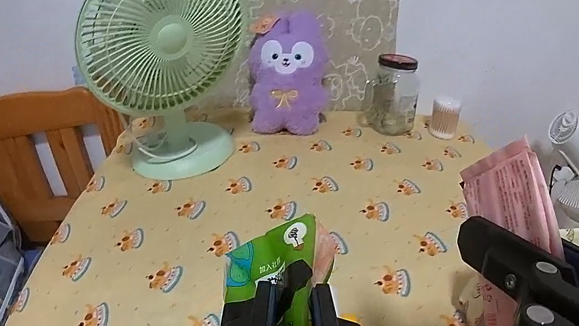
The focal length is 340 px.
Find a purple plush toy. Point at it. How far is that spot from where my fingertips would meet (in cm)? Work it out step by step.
Where the fingertips would meet: pixel (288, 292), depth ≈ 13.1 cm
Purple plush toy: pixel (287, 58), depth ≈ 52.9 cm
Forward = object depth - fingertip depth = 52.9 - 13.1 = 39.8 cm
Right of the fingertips ≈ -0.3 cm
Down from the fingertips ≈ -28.0 cm
Straight-line distance = √(forward² + right² + down²) = √(39.8² + (-0.3)² + (-28.0)²) = 48.7 cm
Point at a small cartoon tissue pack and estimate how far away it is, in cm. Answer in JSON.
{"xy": [302, 238], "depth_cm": 12.5}
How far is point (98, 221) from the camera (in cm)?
39.4
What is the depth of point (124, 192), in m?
0.45
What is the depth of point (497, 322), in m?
0.10
